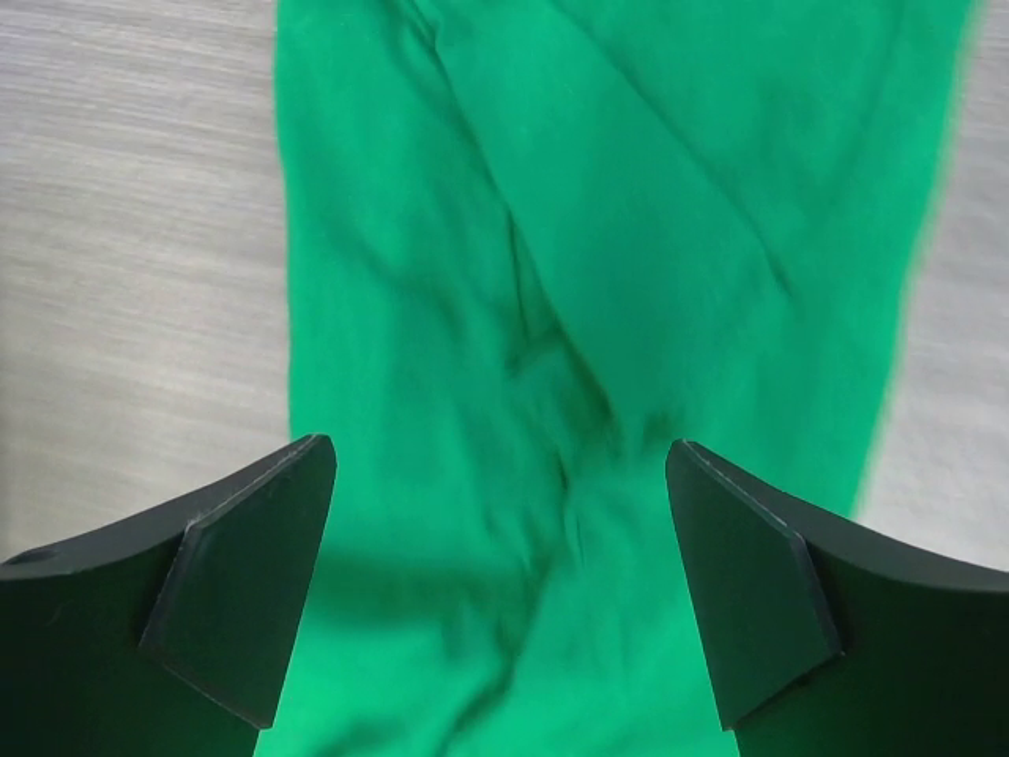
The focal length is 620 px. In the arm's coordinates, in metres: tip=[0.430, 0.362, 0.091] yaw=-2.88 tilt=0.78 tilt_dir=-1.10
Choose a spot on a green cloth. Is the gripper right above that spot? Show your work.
Green cloth: at (601, 229)
Where the gripper would land: (539, 405)
Gap right in the image: about 0.020 m
Gap up in the image: about 0.061 m
Image right, in the arm's axes = (cos(yaw), sin(yaw)) = (cos(-2.88), sin(-2.88)) = (-0.966, -0.259)
Image up, in the arm's axes = (-sin(yaw), cos(yaw)) = (0.259, -0.966)
Move = gap right * image right + gap up * image up = 0.020 * (-0.966, -0.259) + 0.061 * (0.259, -0.966) = (-0.004, -0.064) m
New position = tip + move = (0.430, 0.362) + (-0.004, -0.064) = (0.426, 0.298) m
Distance to move = sqrt((-0.004)^2 + (-0.064)^2) = 0.064 m
Lined up (within 0.02 m)? 0.064 >= 0.02, so no
